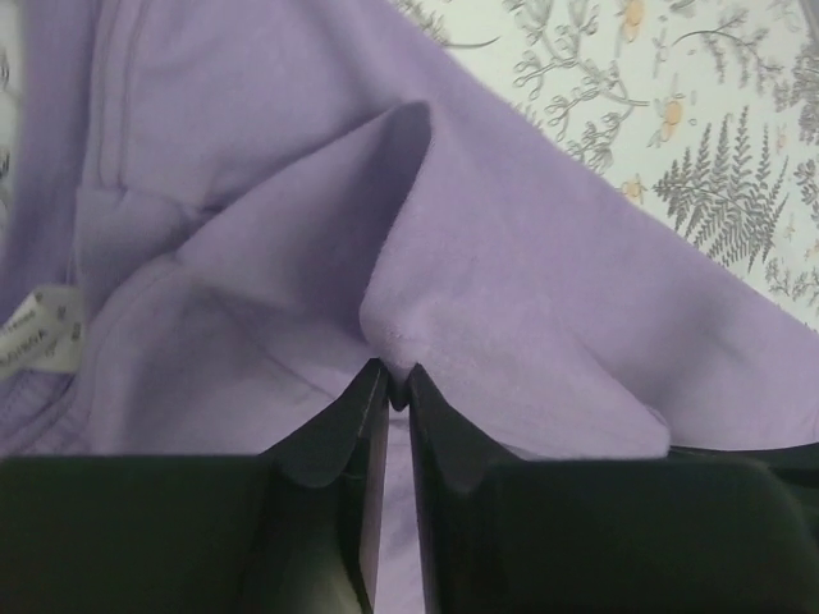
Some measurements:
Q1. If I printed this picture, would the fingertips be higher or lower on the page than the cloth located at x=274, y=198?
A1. Lower.

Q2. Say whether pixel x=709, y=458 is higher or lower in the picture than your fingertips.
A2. Lower.

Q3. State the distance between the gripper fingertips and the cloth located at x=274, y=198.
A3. Roughly 6.1 cm.

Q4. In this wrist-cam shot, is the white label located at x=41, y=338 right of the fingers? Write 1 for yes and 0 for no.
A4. 0

